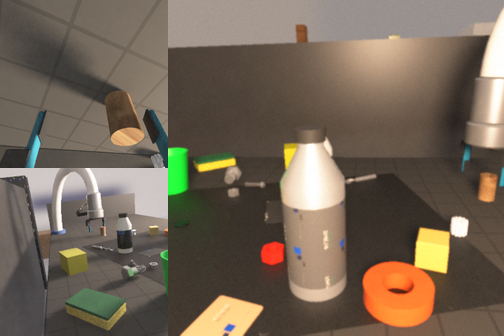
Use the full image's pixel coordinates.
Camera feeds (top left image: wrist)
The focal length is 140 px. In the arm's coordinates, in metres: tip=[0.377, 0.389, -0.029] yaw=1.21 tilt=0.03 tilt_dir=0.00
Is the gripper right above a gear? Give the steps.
Gear: pixel (158, 161)
Where the gripper would land: (94, 92)
Offset right in the picture ~ 0.102 m
Offset up in the picture ~ -0.136 m
Picture right, in the arm's axes = (cos(yaw), sin(yaw)) = (cos(1.21), sin(1.21)) = (0.353, 0.936)
Picture up, in the arm's axes = (-sin(yaw), cos(yaw)) = (-0.936, 0.353)
Move = offset right * picture right + offset up * picture up = 0.102 * (0.353, 0.936) + (-0.136) * (-0.936, 0.353) = (0.163, 0.047) m
Goal = tip + move = (0.377, 0.389) + (0.163, 0.047) = (0.540, 0.436) m
Length of the move = sqrt(0.163**2 + 0.047**2) = 0.170 m
Lined up (within 0.02 m)? 0.170 >= 0.02, so no
